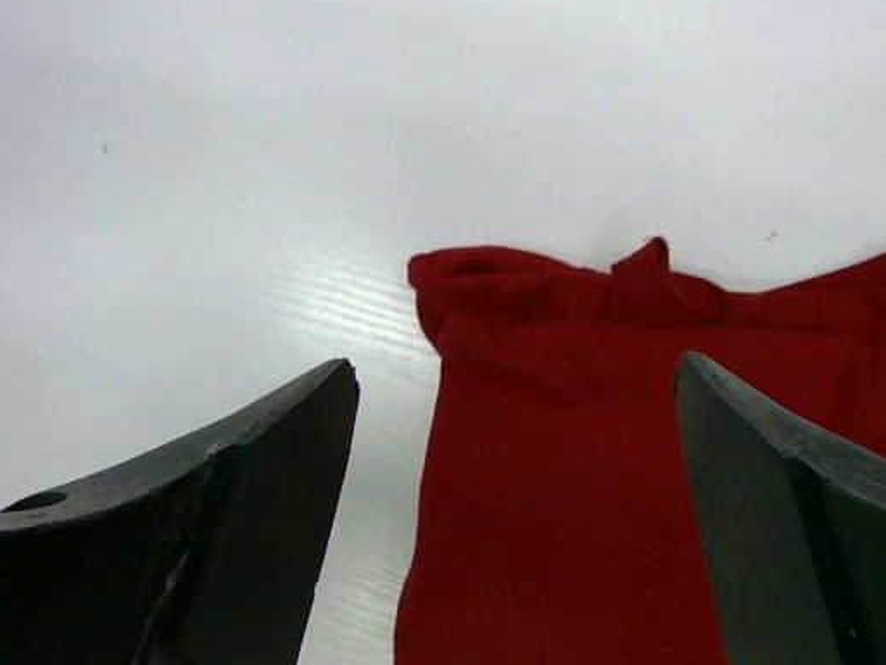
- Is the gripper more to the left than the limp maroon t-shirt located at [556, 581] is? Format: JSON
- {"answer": true}
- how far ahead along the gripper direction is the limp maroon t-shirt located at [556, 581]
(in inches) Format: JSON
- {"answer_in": 0.4}
